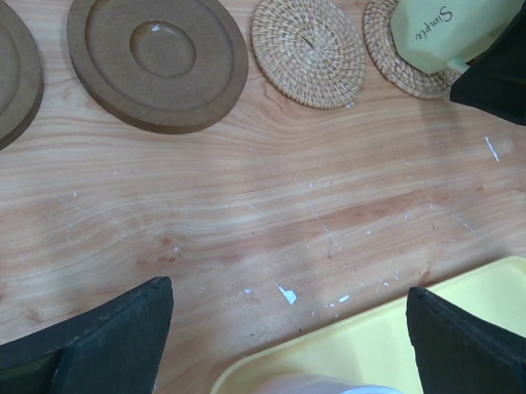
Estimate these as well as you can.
How far must I translate sideways so my jaws align with the tan woven coaster at (309,52)?
1.1 cm to the right, roughly.

How far does the yellow rectangular tray at (367,348) sit from the gripper fingertips?
14.9 cm, roughly.

Robot, how far forward along the tool axis is the tan woven coaster at (309,52) from your fingertips?
That'd be 22.3 cm.

